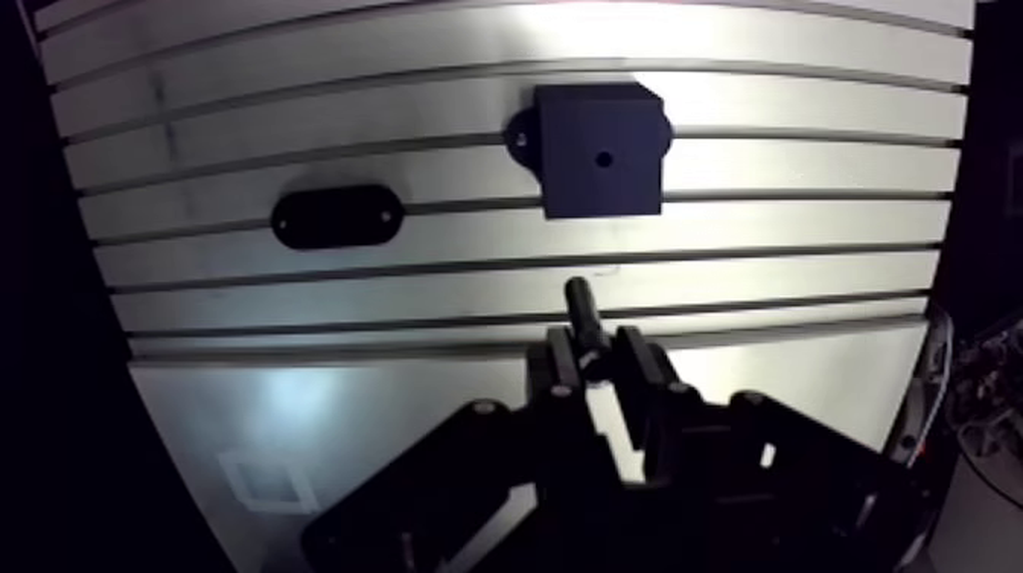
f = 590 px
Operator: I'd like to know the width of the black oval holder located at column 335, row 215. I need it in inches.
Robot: Approximately 1.8 in.
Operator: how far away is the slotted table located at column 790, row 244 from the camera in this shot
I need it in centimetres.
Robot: It's roughly 43.6 cm from the lens.
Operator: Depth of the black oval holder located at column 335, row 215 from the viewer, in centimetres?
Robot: 42.0 cm from the camera.
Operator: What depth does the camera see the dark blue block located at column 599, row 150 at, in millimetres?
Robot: 337 mm, roughly.
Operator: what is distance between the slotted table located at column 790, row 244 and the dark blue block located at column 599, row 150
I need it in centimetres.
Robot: It's about 21.3 cm.
